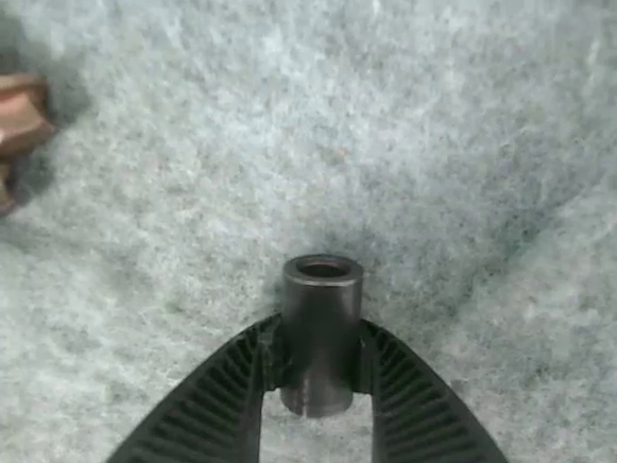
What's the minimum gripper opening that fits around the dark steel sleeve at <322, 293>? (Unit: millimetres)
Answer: Approximately 17 mm.
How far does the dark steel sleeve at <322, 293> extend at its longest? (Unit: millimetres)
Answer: Approximately 37 mm.
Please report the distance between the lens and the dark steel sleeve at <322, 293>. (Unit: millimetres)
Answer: Approximately 101 mm.
